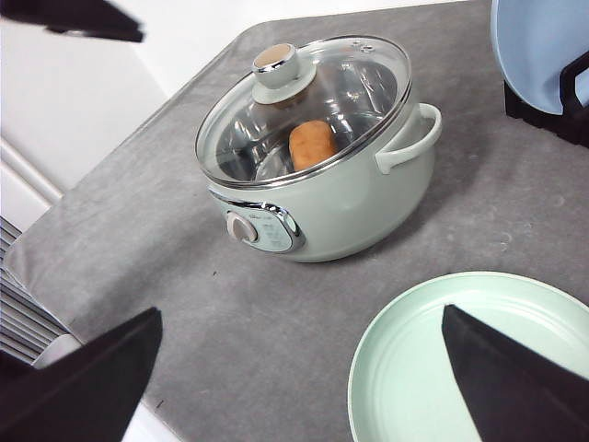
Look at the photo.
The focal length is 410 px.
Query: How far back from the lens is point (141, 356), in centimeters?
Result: Roughly 10.8cm.
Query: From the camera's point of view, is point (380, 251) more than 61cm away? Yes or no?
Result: No.
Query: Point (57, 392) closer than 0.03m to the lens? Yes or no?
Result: No.
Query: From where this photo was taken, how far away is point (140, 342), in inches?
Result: Roughly 4.2in.
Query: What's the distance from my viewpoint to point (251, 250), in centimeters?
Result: Roughly 51.8cm.
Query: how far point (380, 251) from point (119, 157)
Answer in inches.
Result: Roughly 24.4in.
